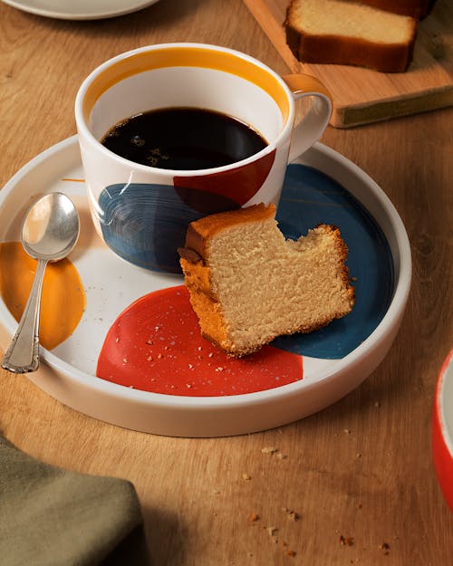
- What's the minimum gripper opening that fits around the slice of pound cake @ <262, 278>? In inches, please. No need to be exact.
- The real width of the slice of pound cake @ <262, 278> is roughly 3 inches.
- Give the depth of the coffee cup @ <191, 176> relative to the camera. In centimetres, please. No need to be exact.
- The coffee cup @ <191, 176> appears at a camera distance of 52 centimetres.
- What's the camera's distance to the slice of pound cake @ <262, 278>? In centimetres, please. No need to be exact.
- The slice of pound cake @ <262, 278> has a depth from the camera of 54 centimetres.
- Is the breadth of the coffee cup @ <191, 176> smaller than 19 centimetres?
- yes
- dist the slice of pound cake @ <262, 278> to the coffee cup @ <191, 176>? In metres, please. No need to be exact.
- The straight-line distance between the slice of pound cake @ <262, 278> and the coffee cup @ <191, 176> is 0.05 metres.
